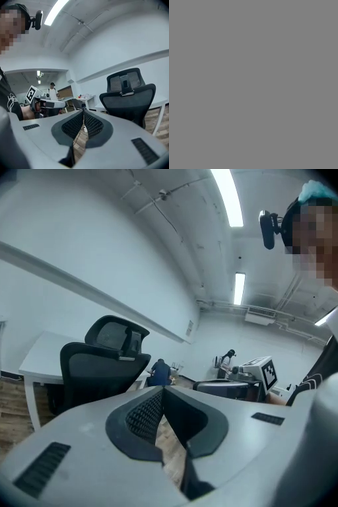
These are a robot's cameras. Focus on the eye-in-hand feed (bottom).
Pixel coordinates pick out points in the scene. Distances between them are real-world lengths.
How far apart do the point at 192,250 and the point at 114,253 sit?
162.9 centimetres

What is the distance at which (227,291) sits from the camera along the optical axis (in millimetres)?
2600

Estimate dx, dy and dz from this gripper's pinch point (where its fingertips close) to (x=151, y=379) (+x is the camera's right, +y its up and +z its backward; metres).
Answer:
(-0.356, -0.815, -1.864)

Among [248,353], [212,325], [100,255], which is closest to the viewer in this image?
[100,255]

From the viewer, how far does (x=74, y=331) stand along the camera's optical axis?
3.232 feet

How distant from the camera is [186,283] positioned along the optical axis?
2.589 m

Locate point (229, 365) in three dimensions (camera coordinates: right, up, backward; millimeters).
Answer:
(2002, -899, -3008)

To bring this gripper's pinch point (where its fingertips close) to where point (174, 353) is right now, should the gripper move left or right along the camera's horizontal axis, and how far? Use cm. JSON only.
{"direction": "right", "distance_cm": 17.6}

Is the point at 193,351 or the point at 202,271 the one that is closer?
the point at 202,271

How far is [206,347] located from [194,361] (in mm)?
666

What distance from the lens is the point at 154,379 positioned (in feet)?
6.411

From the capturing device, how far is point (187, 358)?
3.742m

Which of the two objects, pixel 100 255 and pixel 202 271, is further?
pixel 202 271

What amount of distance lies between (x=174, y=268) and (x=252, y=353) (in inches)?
133.41

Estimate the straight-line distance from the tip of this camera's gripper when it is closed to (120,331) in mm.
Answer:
395

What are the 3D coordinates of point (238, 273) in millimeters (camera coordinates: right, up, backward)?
(1305, 1198, -1479)

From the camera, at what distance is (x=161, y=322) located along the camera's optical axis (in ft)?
7.126

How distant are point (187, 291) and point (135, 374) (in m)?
2.729

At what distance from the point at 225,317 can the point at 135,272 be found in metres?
3.325

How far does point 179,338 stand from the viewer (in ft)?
10.025

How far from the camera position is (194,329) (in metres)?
3.652

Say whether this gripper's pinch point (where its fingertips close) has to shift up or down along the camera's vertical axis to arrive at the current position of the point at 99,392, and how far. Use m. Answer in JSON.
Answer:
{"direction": "down", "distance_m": 0.261}

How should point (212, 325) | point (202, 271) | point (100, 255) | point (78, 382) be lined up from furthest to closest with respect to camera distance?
point (212, 325) > point (202, 271) > point (100, 255) > point (78, 382)

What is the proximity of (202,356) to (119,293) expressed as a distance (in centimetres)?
322.7

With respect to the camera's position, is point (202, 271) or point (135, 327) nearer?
point (135, 327)

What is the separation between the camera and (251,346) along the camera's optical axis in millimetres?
2809

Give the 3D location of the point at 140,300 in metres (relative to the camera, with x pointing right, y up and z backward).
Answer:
(-0.486, 0.643, -1.600)
